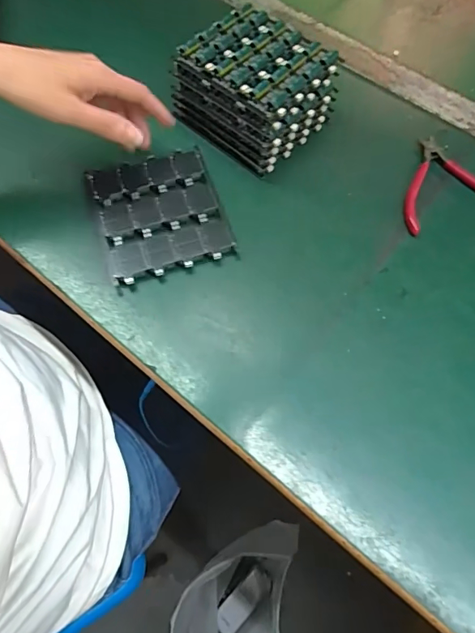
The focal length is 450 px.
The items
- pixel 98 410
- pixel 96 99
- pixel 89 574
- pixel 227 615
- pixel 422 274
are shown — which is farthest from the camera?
pixel 227 615

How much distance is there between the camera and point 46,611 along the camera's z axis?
0.413m

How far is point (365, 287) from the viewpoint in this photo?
0.386 m

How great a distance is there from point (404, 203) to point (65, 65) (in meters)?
0.313

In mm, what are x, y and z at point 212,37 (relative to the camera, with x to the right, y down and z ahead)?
(-23, -264, 408)

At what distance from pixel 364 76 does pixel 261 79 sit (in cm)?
16.1

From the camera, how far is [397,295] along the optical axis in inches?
15.08

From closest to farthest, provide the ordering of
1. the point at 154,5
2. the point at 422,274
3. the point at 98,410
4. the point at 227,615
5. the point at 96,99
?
the point at 96,99 < the point at 422,274 < the point at 98,410 < the point at 154,5 < the point at 227,615

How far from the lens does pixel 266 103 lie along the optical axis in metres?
0.378

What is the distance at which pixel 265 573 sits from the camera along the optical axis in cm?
95.4

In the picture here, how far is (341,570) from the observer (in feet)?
3.229

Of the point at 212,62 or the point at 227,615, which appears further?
the point at 227,615

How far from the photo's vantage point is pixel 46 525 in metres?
0.378

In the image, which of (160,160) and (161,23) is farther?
(161,23)

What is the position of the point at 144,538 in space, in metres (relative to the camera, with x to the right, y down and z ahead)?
(-0.103, 0.242, 0.516)

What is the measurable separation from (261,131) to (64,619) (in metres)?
0.494

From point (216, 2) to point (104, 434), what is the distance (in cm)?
55.2

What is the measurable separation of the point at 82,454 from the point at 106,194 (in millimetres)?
247

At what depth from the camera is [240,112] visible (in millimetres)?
394

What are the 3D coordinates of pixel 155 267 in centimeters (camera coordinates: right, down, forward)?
(-6.9, -4.3, 37.5)

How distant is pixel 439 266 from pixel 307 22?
0.358 metres

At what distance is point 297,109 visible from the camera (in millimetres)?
398

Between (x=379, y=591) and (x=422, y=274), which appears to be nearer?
(x=422, y=274)
